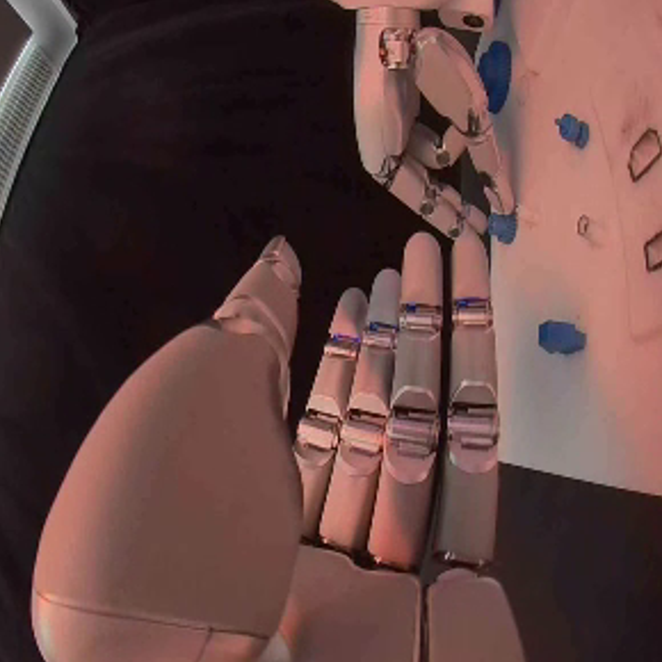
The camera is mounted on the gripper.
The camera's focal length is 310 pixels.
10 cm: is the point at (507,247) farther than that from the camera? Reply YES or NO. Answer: YES
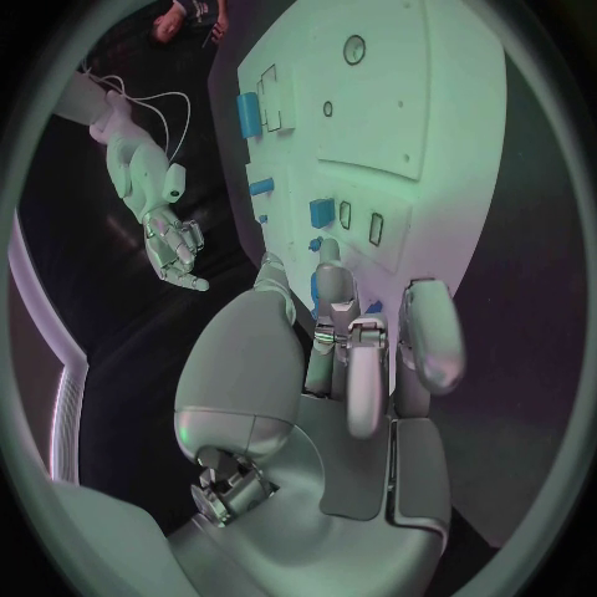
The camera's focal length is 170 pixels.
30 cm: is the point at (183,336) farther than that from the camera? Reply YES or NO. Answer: YES
